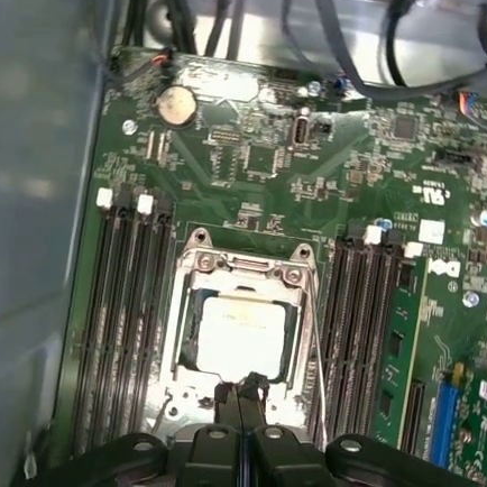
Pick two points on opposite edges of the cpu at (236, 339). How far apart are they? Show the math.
Physical size: about 4.4 cm
Edge pixels: (199, 335), (282, 345)
Size in the image = sqrt((282 - 199)^2 + (345 - 335)^2) = 84 px
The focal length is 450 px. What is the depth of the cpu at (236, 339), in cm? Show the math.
Distance = focal length * physical size / size in the image = 450 * 4.4 / 84 = 23.6 cm
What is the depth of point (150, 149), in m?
0.241
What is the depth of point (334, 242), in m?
0.239
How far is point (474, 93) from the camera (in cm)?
22.3
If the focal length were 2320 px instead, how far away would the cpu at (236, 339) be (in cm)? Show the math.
Distance = focal length * physical size / size in the image = 2320 * 4.4 / 84 = 121.5 cm
